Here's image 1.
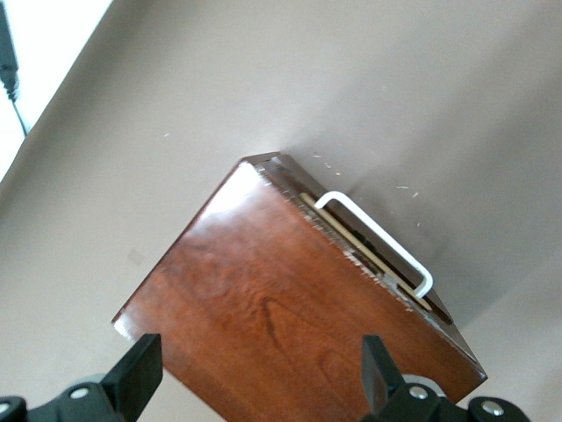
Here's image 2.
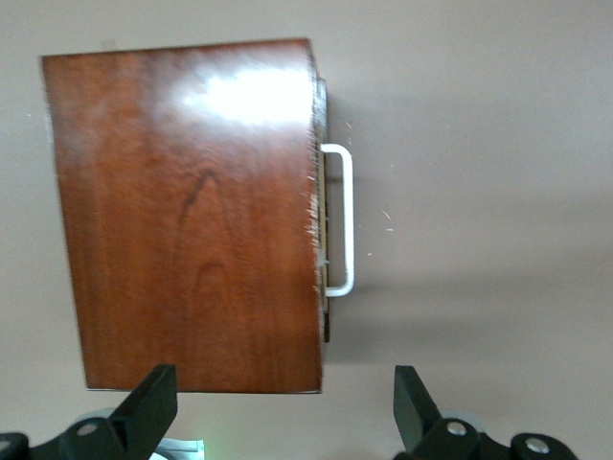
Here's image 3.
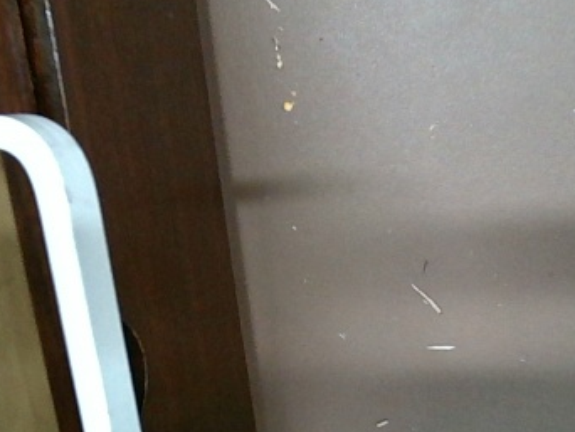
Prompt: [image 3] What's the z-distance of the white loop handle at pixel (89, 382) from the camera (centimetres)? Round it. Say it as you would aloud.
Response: fourteen centimetres

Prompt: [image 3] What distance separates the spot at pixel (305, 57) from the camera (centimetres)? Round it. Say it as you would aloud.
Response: twenty-seven centimetres

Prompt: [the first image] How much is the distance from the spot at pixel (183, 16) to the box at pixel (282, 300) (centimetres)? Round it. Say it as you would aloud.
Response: forty-five centimetres

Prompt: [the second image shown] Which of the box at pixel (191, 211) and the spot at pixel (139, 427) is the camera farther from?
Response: the box at pixel (191, 211)

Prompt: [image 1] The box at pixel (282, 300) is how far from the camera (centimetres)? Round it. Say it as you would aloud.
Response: thirty-seven centimetres

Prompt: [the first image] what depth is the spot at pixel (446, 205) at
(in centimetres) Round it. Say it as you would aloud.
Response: fifty-two centimetres

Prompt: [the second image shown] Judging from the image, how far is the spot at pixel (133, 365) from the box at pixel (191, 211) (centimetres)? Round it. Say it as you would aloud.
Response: eighteen centimetres

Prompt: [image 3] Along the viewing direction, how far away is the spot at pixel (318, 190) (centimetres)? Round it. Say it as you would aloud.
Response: twenty-eight centimetres

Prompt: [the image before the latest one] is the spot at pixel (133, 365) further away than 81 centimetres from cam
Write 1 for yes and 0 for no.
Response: 0

